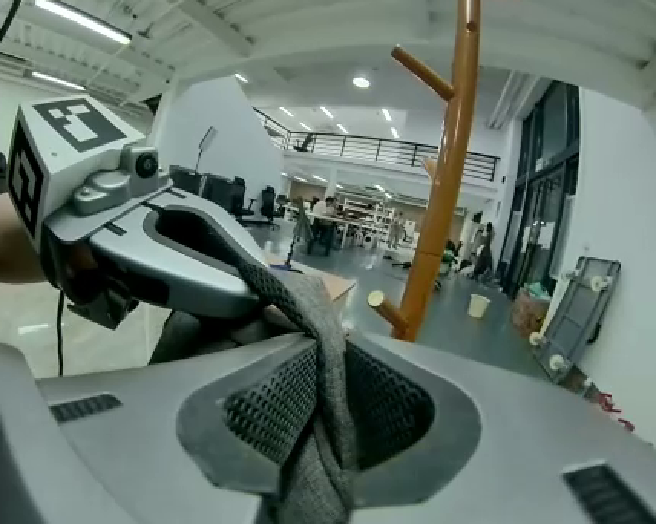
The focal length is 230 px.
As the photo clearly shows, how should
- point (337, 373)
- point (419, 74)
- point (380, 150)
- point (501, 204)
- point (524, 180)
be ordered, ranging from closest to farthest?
point (337, 373) < point (419, 74) < point (524, 180) < point (501, 204) < point (380, 150)

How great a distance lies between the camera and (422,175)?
5169 mm

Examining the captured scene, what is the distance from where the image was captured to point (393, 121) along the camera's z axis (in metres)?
4.77

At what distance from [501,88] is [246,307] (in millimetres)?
5816

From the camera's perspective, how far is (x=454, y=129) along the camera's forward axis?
20.8cm

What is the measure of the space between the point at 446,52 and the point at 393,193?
4.32 metres

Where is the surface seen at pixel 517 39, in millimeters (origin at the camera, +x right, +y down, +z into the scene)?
(1329, -1504, 859)

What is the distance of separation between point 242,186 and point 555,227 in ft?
19.13

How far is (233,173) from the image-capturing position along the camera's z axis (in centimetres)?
443.3

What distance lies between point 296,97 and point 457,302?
543.7 cm

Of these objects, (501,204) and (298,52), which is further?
(501,204)

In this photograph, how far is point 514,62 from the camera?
99.0cm

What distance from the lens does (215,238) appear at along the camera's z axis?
0.494 feet

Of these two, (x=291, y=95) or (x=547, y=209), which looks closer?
(x=547, y=209)

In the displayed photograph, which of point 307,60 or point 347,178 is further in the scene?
point 347,178

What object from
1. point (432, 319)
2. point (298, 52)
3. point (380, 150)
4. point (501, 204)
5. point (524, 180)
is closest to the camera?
point (298, 52)

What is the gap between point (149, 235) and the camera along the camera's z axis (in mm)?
120

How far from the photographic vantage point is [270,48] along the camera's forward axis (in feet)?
5.88

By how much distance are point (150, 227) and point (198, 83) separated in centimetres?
415.0

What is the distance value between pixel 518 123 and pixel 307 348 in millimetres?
6237

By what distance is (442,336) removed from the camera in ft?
7.30

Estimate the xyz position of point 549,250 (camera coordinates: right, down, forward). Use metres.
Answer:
(3.272, -0.051, 2.626)

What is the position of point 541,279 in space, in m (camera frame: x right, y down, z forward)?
(3.167, 0.378, 2.719)
